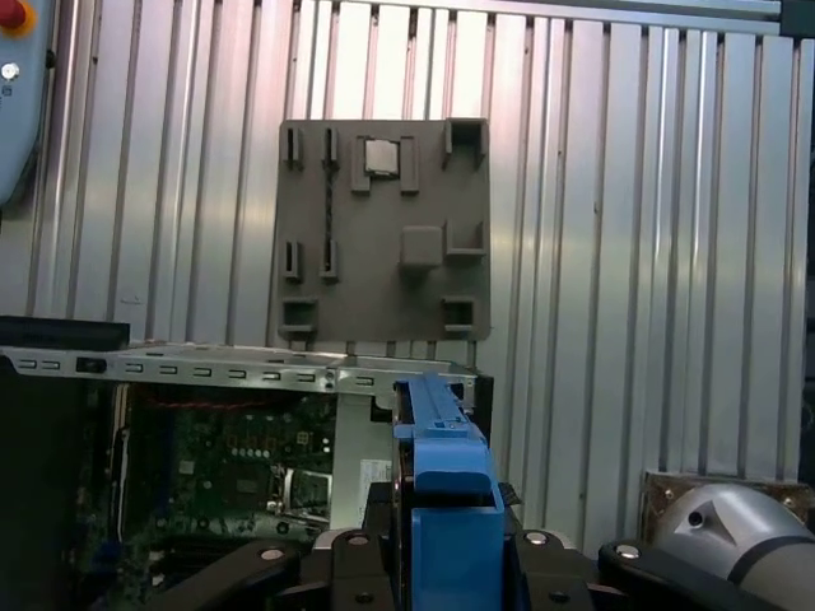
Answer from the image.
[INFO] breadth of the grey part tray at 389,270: 8.0 inches.
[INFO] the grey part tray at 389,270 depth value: 19.4 inches.
